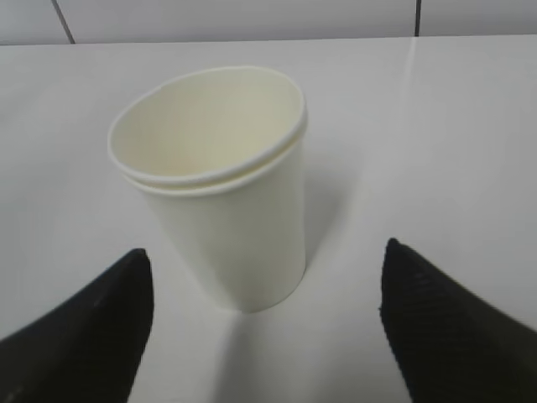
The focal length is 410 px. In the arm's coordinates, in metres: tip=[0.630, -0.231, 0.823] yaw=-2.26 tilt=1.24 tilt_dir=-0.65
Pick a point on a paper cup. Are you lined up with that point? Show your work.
Paper cup: pixel (220, 189)
Going straight down, the gripper lands at: (286, 366)
Offset right in the picture ≈ -0.012 m
Offset up in the picture ≈ 0.022 m
Picture right, in the arm's axes = (cos(yaw), sin(yaw)) = (cos(-2.26), sin(-2.26)) = (-0.636, -0.772)
Picture up, in the arm's axes = (-sin(yaw), cos(yaw)) = (0.772, -0.636)
Move = offset right · picture right + offset up · picture up = -0.012 · (-0.636, -0.772) + 0.022 · (0.772, -0.636) = (0.025, -0.005) m
Target = tip + move = (0.630, -0.231) + (0.025, -0.005) = (0.655, -0.236) m
Distance to move = √(0.025² + (-0.005)²) = 0.025 m
Lined up (within 0.02 m)? 0.025 ≥ 0.02, so no
